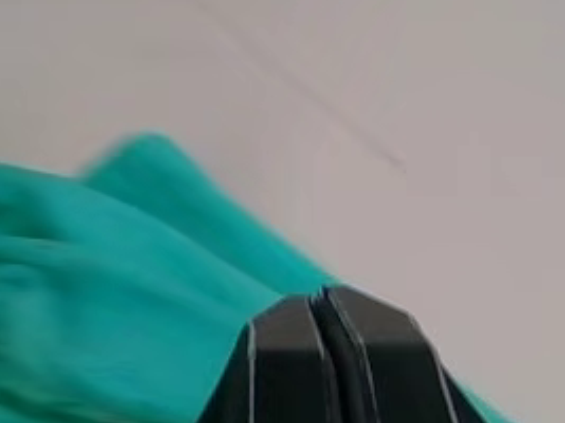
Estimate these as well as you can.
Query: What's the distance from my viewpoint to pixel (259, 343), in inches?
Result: 3.0
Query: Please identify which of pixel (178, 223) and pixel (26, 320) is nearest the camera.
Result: pixel (26, 320)
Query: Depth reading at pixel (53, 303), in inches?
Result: 7.8
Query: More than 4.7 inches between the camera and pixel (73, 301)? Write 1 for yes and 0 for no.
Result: 1
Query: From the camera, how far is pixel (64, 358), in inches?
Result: 7.4
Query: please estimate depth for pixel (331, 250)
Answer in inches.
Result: 10.4
